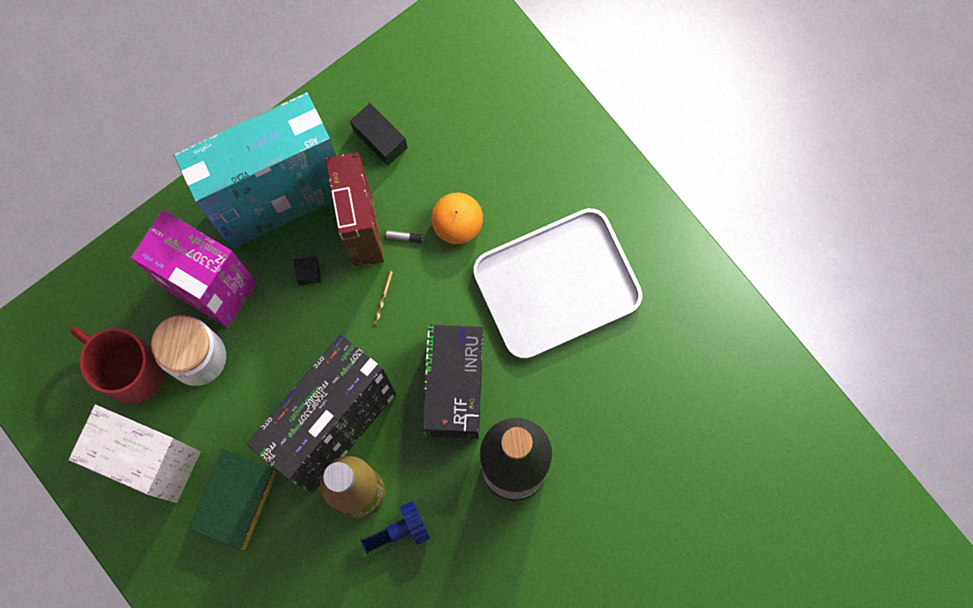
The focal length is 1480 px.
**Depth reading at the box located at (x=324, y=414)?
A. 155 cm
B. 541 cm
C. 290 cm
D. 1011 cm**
A. 155 cm

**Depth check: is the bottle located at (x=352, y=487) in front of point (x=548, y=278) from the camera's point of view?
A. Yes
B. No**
A. Yes

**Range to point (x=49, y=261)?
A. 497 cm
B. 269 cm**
B. 269 cm

